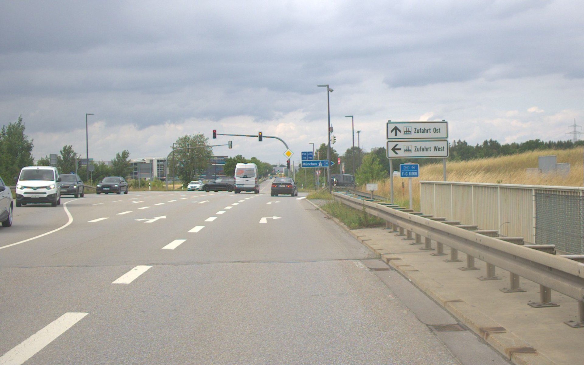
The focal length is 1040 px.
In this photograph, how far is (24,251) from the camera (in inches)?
800

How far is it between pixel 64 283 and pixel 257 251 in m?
6.49

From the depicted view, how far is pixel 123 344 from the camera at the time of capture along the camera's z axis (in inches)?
365

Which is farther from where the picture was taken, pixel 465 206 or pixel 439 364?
pixel 465 206

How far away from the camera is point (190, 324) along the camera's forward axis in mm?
10348

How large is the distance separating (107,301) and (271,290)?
7.40 feet

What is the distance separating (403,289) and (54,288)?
181 inches

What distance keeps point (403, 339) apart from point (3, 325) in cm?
397

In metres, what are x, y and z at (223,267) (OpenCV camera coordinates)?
(-1.07, 1.43, 16.81)

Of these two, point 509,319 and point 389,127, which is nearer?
point 509,319

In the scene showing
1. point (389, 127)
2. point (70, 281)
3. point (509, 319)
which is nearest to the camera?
point (509, 319)

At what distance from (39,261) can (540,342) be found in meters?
11.5

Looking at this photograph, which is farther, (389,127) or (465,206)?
(389,127)

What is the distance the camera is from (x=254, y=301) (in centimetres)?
1232

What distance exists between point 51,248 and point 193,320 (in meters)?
10.8

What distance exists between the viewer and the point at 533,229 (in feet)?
49.4

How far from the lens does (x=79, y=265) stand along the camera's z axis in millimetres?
17095

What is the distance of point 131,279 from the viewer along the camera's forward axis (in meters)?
14.9

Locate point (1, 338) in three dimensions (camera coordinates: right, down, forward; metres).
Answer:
(-2.64, 1.45, 9.55)

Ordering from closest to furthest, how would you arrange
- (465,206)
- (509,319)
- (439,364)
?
(439,364), (509,319), (465,206)

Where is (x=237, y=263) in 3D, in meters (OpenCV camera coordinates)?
(-0.88, 1.42, 17.54)

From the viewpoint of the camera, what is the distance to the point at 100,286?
1396cm

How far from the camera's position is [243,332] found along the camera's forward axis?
9983mm
